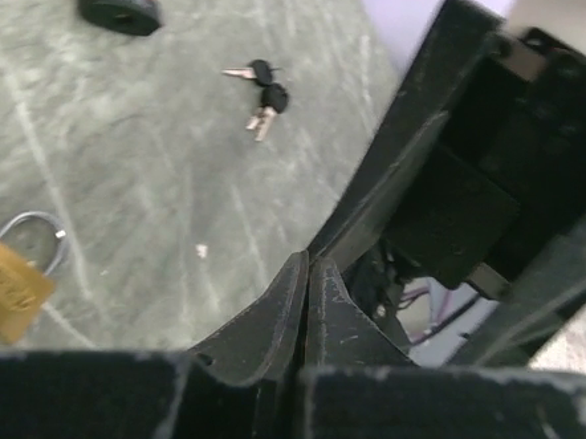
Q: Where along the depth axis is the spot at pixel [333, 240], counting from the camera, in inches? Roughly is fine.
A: ~6 inches
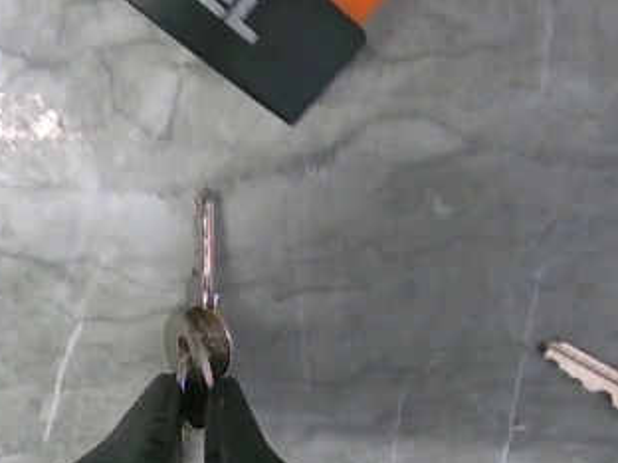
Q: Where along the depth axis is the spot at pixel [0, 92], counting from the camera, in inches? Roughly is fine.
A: ~5 inches
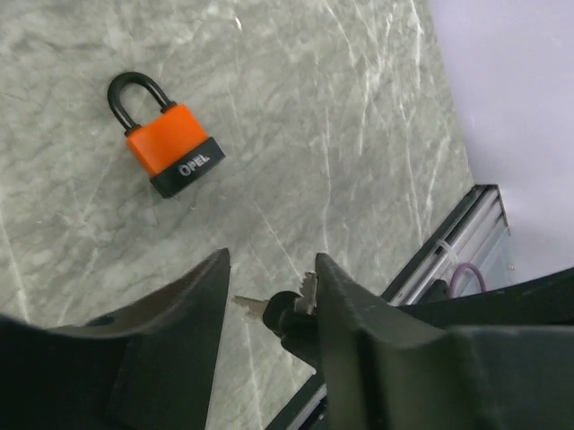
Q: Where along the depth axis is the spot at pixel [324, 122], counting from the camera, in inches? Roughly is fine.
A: ~12 inches
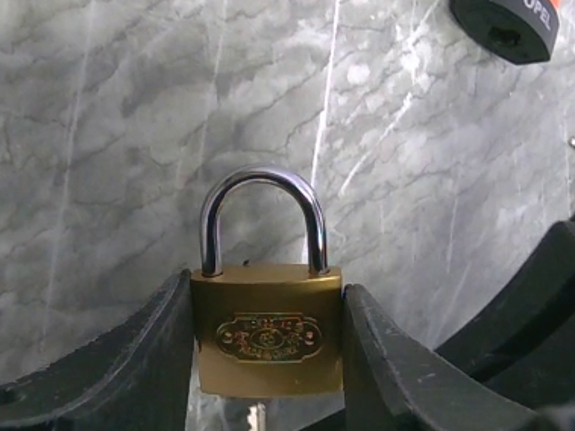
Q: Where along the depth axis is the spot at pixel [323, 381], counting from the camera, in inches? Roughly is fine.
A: ~6 inches
